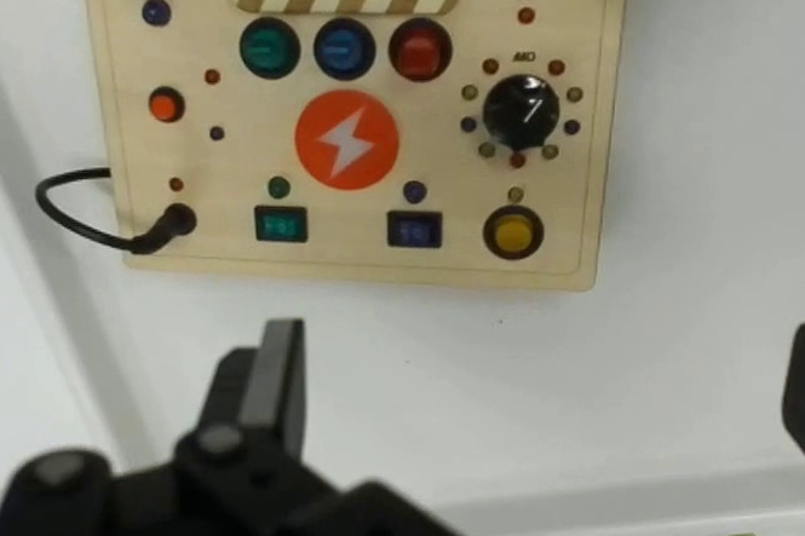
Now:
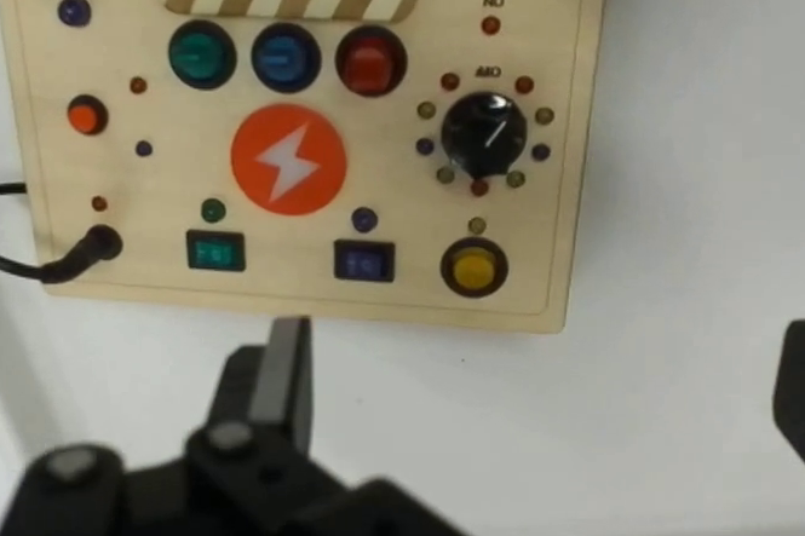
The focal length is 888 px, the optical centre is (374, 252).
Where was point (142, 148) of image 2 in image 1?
[215, 133]
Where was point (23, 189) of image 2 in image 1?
[108, 173]
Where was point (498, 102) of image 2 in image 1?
[532, 83]
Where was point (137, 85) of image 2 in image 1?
[211, 76]
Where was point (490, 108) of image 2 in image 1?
[526, 88]
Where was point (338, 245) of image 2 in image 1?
[391, 215]
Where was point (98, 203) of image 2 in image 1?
[175, 184]
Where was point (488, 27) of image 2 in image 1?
[524, 17]
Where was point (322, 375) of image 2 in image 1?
[373, 337]
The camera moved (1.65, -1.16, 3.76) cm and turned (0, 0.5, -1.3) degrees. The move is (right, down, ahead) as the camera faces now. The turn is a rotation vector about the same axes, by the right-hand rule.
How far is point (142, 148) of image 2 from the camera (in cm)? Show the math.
Same point in image 1: (215, 133)
Lens distortion: small
With the camera's turn undone = (215, 133) rotated by (0, -0.5, 1.3) degrees = (210, 129)
Parallax in x = 210 − 142 = 68 px
Pixels from centre = 210 − 374 = -164 px
Depth = (focal length × move right − pixels from centre × move ahead) / parallax = (888 × 1.65 − (-164) × 3.76) / 68 = (1465.2 − (-616.64)) / 68 = 2081.84 / 68 = 30.6 cm
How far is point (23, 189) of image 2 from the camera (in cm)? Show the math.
Same point in image 1: (108, 173)
Lens distortion: small
With the camera's turn undone = (108, 173) rotated by (0, -0.5, 1.3) degrees = (101, 167)
Parallax in x = 101 − 23 = 78 px
Pixels from centre = 101 − 374 = -273 px
Depth = (focal length × move right − pixels from centre × move ahead) / parallax = (888 × 1.65 − (-273) × 3.76) / 78 = (1465.2 − (-1026.48)) / 78 = 2491.68 / 78 = 31.9 cm
